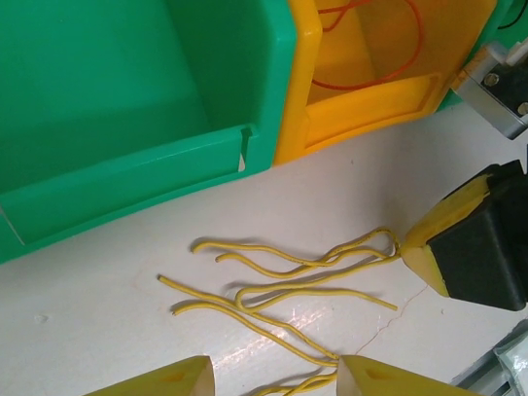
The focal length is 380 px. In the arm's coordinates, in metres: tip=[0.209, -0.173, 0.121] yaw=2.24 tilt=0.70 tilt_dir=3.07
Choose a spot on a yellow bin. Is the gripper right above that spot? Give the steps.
Yellow bin: pixel (403, 48)
Going straight down, the gripper lands at: (169, 314)
Offset right in the picture ≈ 0.127 m
Offset up in the picture ≈ 0.146 m
Picture right, in the arm's axes = (cos(yaw), sin(yaw)) = (cos(2.24), sin(2.24)) = (-0.620, 0.784)
Picture up, in the arm's axes = (-sin(yaw), cos(yaw)) = (-0.784, -0.620)
Move = offset right × picture right + offset up × picture up = 0.127 × (-0.620, 0.784) + 0.146 × (-0.784, -0.620) = (-0.193, 0.009) m
New position = tip + move = (0.209, -0.173) + (-0.193, 0.009) = (0.016, -0.164) m
Distance to move = √((-0.193)² + 0.009²) = 0.193 m
Lined up (within 0.02 m)? 0.193 ≥ 0.02, so no
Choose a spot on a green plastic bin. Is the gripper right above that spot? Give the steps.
Green plastic bin: pixel (103, 109)
Going straight down, the gripper lands at: (169, 314)
Offset right in the picture ≈ -0.031 m
Offset up in the picture ≈ 0.095 m
Picture right, in the arm's axes = (cos(yaw), sin(yaw)) = (cos(2.24), sin(2.24)) = (-0.620, 0.784)
Picture up, in the arm's axes = (-sin(yaw), cos(yaw)) = (-0.784, -0.620)
Move = offset right × picture right + offset up × picture up = -0.031 × (-0.620, 0.784) + 0.095 × (-0.784, -0.620) = (-0.055, -0.083) m
New position = tip + move = (0.209, -0.173) + (-0.055, -0.083) = (0.154, -0.256) m
Distance to move = √((-0.055)² + (-0.083)²) = 0.100 m
Lined up (within 0.02 m)? 0.100 ≥ 0.02, so no
